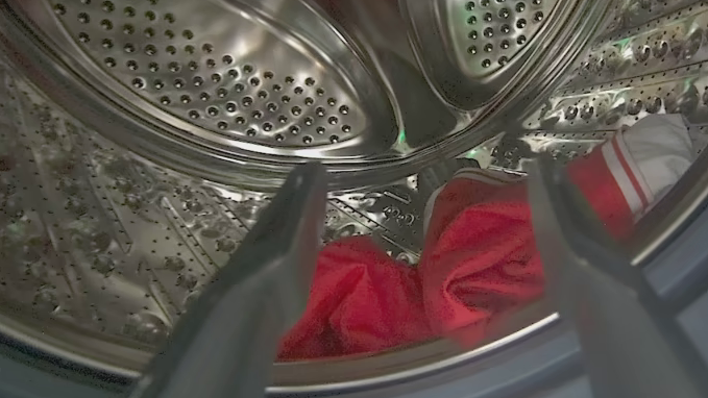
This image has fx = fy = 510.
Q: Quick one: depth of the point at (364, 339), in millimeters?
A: 298
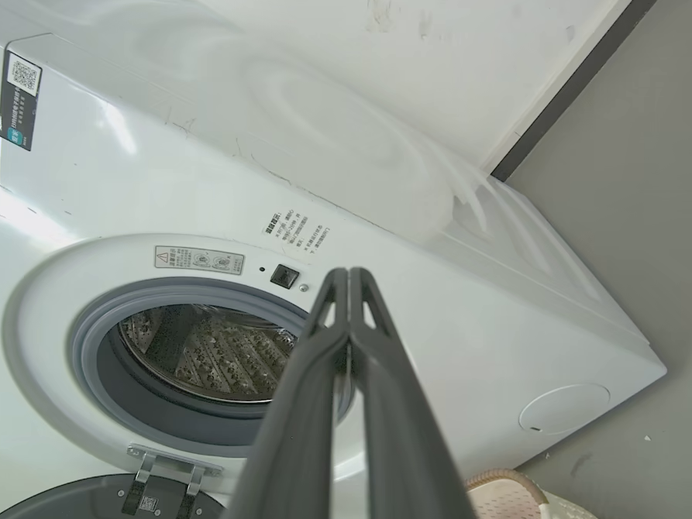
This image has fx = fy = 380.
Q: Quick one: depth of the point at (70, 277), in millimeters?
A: 369
